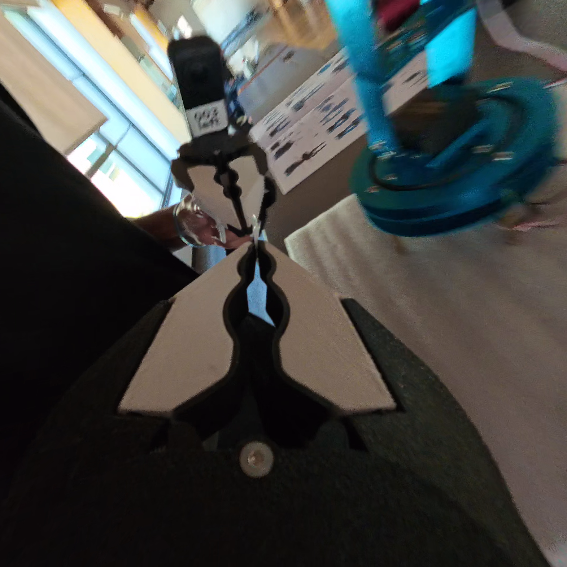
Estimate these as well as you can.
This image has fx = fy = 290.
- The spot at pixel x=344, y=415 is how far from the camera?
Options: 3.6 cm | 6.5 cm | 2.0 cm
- 6.5 cm
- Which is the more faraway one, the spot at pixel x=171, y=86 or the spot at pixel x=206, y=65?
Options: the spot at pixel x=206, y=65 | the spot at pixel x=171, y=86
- the spot at pixel x=171, y=86
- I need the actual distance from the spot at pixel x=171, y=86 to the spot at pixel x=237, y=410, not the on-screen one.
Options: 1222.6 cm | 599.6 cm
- 599.6 cm
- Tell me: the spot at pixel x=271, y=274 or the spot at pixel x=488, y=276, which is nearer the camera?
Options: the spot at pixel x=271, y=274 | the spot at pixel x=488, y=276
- the spot at pixel x=271, y=274
